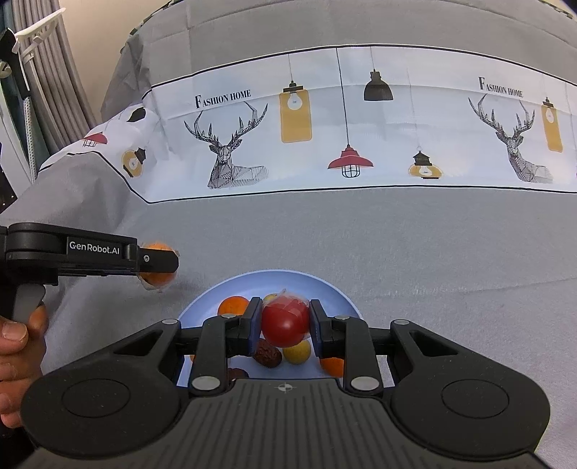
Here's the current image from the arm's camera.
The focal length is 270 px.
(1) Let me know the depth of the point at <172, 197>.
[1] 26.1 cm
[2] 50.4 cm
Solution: [2]
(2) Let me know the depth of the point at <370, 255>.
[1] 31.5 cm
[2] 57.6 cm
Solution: [1]
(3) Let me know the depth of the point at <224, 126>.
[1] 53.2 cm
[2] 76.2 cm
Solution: [1]
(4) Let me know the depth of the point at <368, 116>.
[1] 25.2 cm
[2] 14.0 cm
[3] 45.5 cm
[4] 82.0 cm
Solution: [3]
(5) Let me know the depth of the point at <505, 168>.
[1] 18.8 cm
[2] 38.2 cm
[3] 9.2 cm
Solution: [2]
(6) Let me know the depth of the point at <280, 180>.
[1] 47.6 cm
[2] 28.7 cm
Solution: [1]
